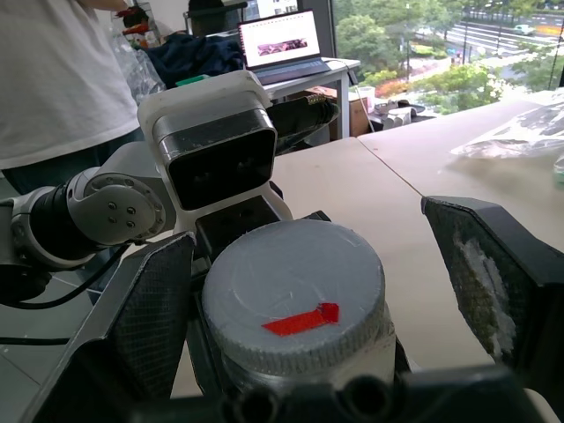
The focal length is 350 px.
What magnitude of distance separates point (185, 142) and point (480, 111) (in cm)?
66.8

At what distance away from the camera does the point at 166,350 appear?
0.074m

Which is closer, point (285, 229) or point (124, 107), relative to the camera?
point (285, 229)

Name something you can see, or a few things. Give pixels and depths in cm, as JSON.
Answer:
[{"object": "ribbed lid", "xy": [294, 295], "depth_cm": 8.3}]

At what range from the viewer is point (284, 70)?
1.254 meters

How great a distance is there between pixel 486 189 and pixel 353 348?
0.409 metres

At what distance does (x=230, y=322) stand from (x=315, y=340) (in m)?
0.021

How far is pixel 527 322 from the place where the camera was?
0.060m

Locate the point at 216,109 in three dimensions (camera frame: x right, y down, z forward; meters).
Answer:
(-0.021, -0.035, 0.120)

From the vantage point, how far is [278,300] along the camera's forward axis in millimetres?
83

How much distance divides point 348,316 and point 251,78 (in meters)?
0.091

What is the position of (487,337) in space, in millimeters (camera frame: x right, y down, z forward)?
(44, 27, 71)

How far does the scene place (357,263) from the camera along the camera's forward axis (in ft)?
0.292

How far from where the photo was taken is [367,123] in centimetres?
126.5

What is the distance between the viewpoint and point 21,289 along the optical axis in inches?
10.04

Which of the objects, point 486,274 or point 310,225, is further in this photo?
point 310,225

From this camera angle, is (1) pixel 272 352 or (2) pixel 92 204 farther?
(2) pixel 92 204

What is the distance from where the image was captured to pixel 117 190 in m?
0.214
